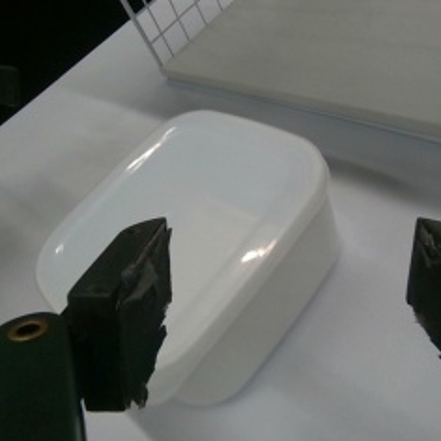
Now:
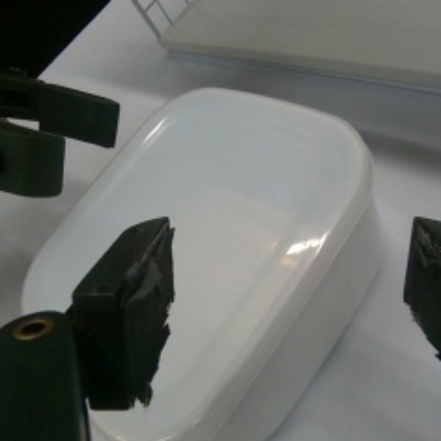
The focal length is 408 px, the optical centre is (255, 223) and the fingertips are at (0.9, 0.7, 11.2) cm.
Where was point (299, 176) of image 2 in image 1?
[269, 185]
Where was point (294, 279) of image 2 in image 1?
[252, 266]
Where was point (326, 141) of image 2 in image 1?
[293, 158]
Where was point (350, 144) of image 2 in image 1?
[312, 161]
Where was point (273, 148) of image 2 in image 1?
[251, 162]
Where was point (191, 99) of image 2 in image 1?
[186, 119]
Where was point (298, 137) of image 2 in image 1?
[271, 153]
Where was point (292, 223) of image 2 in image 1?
[257, 222]
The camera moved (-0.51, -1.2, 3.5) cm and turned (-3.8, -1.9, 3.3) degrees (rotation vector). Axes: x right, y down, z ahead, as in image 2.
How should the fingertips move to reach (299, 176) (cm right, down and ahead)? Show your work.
Same point in image 1: (269, 185)
Lens distortion: small, but there's too little parallax to triangulate reliably
Estimated depth ≈ 13.4 cm
Right of the camera = (x - centre x) · depth / focal length = (299 - 255) · 13.4 / 408 = 1.4 cm
Down from the camera = (y - centre y) · depth / focal length = (176 - 223) · 13.4 / 408 = -1.5 cm
From the fingertips = (right, down, depth) - fingertips = (1.4, -1.5, 13.4) - (0.9, 0.7, 11.2) = (0.5, -2.2, 2.2) cm
Between the fingers? no
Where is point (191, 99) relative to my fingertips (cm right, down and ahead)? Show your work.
Same point in image 1: (186, 119)
Lens distortion: small
Without the rotation = (186, 119) rotated by (3.8, 1.9, -3.3) degrees = (192, 94)
Disparity in y = 94 - 99 = -5 px, too small to triangulate
Estimated depth ≈ 18.1 cm
Right of the camera = (x - centre x) · depth / focal length = (191 - 255) · 18.1 / 408 = -2.8 cm
Down from the camera = (y - centre y) · depth / focal length = (99 - 223) · 18.1 / 408 = -5.5 cm
From the fingertips = (right, down, depth) - fingertips = (-2.8, -5.5, 18.1) - (0.9, 0.7, 11.2) = (-3.7, -6.2, 6.9) cm
Between the fingers? no
